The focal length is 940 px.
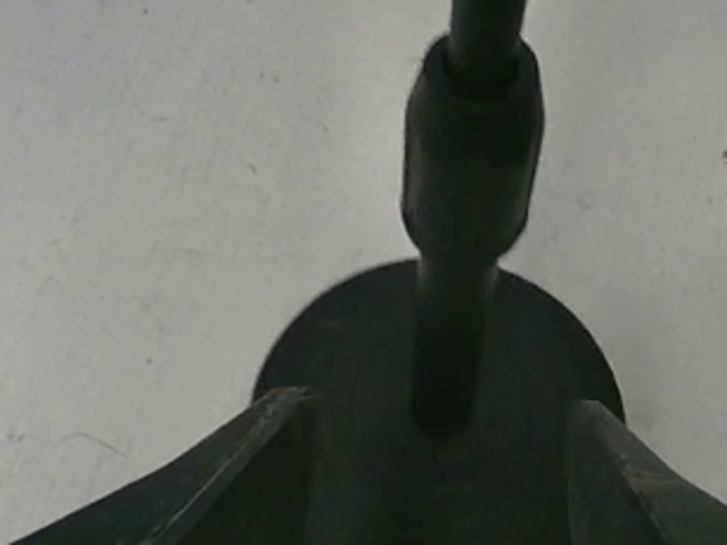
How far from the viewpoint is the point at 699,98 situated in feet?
1.073

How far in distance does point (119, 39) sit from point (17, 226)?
0.259 feet

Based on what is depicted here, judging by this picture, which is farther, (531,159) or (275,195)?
(275,195)

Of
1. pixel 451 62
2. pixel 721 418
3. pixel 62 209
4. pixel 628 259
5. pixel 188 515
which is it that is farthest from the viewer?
pixel 62 209

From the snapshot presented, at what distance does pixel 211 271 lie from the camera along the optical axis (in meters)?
0.317

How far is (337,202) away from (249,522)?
0.711 ft

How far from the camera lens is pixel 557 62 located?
33.7 cm

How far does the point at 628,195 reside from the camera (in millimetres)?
315

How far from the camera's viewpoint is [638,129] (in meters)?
0.324

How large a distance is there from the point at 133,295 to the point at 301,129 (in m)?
0.081

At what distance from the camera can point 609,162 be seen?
1.051ft

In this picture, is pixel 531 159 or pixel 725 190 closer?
pixel 531 159

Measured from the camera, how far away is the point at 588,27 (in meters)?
0.341

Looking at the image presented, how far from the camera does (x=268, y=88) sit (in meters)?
0.342

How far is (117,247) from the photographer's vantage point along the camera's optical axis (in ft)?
1.061

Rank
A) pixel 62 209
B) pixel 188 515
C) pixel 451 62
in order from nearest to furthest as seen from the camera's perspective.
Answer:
pixel 188 515
pixel 451 62
pixel 62 209

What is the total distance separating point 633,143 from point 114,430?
19.8 centimetres

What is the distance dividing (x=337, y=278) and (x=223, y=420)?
5.9 centimetres

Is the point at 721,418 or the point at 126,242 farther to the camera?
the point at 126,242

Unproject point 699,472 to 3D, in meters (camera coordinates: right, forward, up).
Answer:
(0.105, 0.279, -0.062)

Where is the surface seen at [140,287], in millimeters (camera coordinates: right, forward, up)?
(-73, 317, -5)

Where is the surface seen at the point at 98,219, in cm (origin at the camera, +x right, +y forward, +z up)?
(-8.9, 32.8, 1.8)

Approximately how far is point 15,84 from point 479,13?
0.851 ft
